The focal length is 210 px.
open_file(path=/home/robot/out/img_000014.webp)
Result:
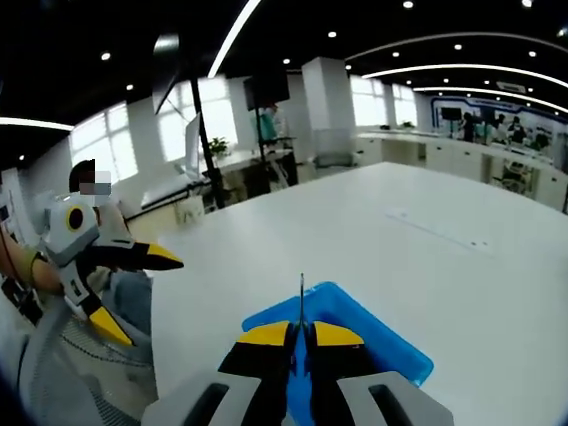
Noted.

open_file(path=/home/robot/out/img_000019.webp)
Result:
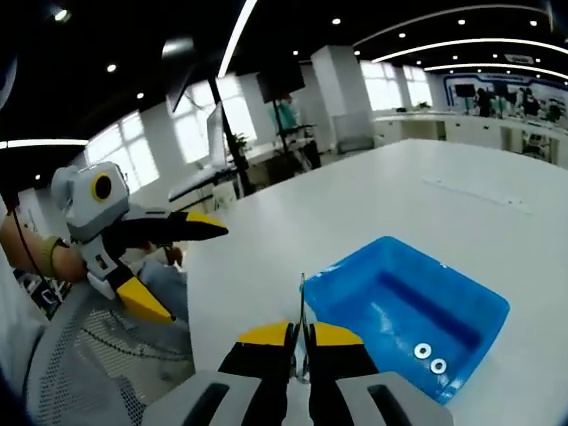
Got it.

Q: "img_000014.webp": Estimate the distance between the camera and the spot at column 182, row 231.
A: Looking through the camera, the spot at column 182, row 231 is about 60.7 cm away.
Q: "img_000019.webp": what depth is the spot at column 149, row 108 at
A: The z-distance from the camera to the spot at column 149, row 108 is 324.0 cm.
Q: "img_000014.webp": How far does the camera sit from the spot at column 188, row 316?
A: The photo places the spot at column 188, row 316 at a depth of 28.4 cm.
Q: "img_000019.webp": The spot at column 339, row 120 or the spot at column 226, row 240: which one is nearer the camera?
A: Comparing the spot at column 339, row 120 and the spot at column 226, row 240, the smaller distance from the camera belongs to the spot at column 226, row 240.
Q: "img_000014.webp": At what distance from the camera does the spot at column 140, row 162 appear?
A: Relative to the camera, the spot at column 140, row 162 sits at a depth of 338.1 cm.
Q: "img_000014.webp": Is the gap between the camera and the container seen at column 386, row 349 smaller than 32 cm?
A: Yes.
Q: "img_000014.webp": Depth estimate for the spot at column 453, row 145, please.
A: From where the picture was taken, the spot at column 453, row 145 is about 178.2 cm away.
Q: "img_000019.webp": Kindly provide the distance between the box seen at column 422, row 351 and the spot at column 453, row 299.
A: The actual distance between the box seen at column 422, row 351 and the spot at column 453, row 299 is close to 5.7 cm.
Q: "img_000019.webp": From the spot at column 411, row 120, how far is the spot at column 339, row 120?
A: distance from the spot at column 411, row 120 to the spot at column 339, row 120 is roughly 133.2 cm
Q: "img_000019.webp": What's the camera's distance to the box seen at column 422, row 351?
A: The distance between the camera and the box seen at column 422, row 351 comes out to 12.6 cm.
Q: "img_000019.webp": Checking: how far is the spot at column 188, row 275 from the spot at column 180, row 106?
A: As the crow flies, the spot at column 188, row 275 to the spot at column 180, row 106 is 429.3 cm.
